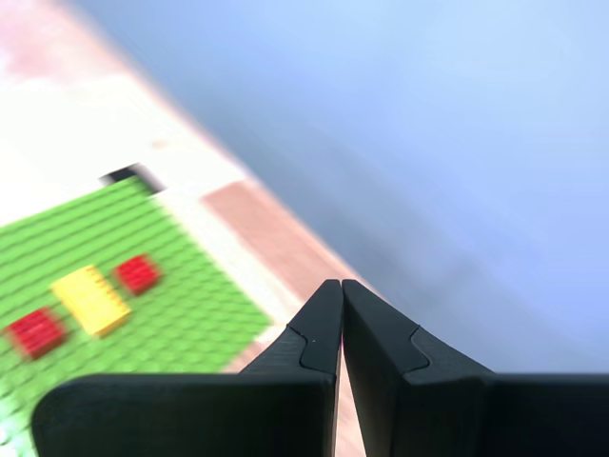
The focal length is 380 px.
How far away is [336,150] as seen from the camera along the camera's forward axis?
42.16 inches

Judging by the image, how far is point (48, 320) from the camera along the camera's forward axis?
1.077ft

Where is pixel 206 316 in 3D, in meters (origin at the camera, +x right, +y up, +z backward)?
(-0.112, -0.095, -0.404)

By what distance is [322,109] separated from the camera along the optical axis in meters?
1.029

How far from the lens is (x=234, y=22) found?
1.055m

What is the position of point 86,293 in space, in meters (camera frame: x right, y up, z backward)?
(-0.214, -0.062, -0.356)

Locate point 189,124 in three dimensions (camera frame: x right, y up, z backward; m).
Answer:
(-0.189, 0.163, -0.586)

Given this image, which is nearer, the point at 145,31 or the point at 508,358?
the point at 508,358

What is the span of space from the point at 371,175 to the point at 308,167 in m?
0.215

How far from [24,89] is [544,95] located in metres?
0.874

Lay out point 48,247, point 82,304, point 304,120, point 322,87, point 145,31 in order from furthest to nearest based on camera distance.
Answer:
point 145,31, point 304,120, point 322,87, point 48,247, point 82,304

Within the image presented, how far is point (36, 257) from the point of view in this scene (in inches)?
14.87

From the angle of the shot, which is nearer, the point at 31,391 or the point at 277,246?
the point at 31,391

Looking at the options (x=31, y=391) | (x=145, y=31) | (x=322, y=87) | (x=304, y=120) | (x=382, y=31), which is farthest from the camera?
(x=145, y=31)

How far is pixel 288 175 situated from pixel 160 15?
0.670 metres

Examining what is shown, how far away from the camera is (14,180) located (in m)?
0.423

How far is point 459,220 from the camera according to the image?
0.954 m

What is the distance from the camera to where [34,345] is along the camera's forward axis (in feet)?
1.031

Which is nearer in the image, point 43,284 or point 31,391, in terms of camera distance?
point 31,391

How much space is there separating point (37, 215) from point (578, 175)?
2.980ft

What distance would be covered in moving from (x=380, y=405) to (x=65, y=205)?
18.16 inches

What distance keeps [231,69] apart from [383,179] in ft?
1.896

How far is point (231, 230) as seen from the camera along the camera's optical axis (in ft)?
1.598
